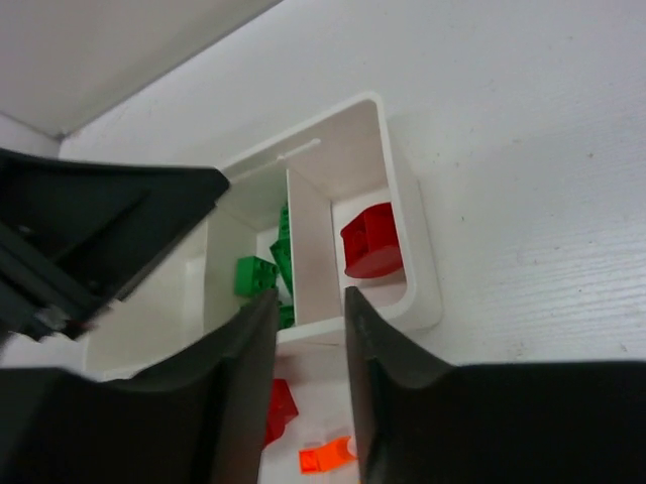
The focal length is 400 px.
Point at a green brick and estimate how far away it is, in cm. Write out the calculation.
Pixel: (256, 274)
Edges: (235, 276), (277, 276)
Span in the image = 277 - 235 = 42 px
Physical span ≈ 3.6 cm
Depth = focal length × physical span / span in the image = 400 × 3.6 / 42 = 34.3 cm
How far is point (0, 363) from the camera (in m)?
0.621
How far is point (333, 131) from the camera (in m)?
0.270
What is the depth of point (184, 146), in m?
0.519
